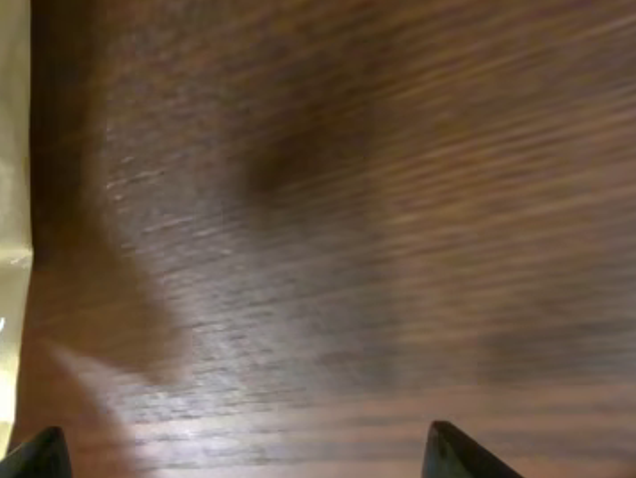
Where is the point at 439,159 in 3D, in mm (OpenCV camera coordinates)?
(17, -11, 87)

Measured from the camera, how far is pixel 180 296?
0.362ft

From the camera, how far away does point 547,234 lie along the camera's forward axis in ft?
0.287

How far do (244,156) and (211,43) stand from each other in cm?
1.8

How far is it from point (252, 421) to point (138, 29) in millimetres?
78

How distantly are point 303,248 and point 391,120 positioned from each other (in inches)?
1.03

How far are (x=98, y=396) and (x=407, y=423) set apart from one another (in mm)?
70

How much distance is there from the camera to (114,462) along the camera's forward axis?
5.40 inches

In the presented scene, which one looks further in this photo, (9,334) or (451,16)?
(9,334)

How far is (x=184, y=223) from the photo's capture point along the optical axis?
0.103 m

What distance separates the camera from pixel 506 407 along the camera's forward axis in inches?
3.98

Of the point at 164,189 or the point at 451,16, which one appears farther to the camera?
the point at 164,189

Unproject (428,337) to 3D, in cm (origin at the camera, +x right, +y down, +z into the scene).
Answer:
(1.8, 1.7, 10.0)

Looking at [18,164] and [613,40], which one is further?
[18,164]

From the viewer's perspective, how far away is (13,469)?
0.234 feet

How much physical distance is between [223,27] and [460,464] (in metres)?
0.071

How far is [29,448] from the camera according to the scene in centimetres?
7.7

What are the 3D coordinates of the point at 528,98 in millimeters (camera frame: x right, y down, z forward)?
(28, -19, 81)

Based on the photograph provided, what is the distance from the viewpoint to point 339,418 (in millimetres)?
112

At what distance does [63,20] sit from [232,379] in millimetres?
73

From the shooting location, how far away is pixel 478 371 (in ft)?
0.327
